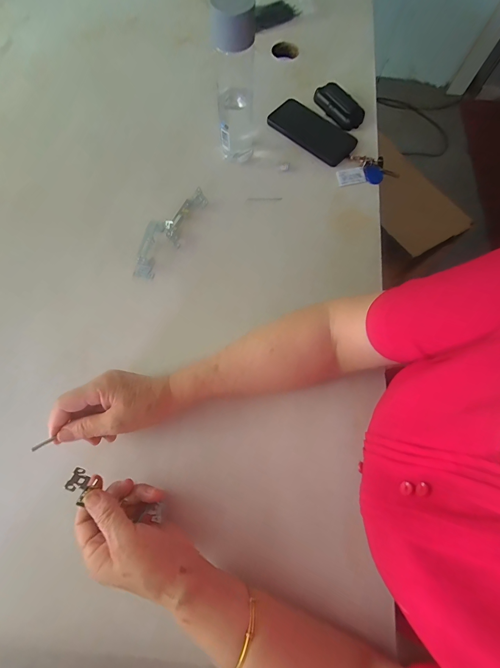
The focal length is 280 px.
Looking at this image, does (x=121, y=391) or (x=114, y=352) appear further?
(x=114, y=352)

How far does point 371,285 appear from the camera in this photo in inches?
18.05

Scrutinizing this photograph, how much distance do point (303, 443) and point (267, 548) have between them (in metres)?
0.128

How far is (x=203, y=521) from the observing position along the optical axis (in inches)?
13.36

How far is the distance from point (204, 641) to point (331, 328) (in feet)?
1.098

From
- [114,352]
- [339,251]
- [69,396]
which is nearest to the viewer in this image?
[69,396]

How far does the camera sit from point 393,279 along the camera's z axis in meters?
0.804

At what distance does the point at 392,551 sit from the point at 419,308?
0.708 feet

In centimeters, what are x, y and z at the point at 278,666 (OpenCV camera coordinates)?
(2.6, 30.2, 25.8)

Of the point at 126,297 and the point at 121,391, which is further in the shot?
the point at 126,297

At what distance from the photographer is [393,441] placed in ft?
0.890

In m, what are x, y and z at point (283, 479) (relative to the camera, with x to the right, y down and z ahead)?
(0.044, 0.190, 0.369)

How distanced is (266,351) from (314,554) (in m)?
0.246

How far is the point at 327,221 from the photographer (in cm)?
48.5

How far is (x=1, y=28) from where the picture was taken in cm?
63.1

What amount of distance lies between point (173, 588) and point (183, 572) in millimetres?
14

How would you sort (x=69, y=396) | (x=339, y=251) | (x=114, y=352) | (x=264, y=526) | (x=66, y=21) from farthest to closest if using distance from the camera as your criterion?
(x=66, y=21)
(x=339, y=251)
(x=114, y=352)
(x=264, y=526)
(x=69, y=396)

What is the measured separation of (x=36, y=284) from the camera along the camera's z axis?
1.483ft

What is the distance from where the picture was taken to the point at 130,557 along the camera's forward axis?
26.6 centimetres

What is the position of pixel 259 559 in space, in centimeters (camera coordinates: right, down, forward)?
(1.1, 26.3, 33.0)

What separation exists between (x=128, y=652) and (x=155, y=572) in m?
0.143

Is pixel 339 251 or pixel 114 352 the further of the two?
pixel 339 251

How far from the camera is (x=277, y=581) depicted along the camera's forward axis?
32.2 cm
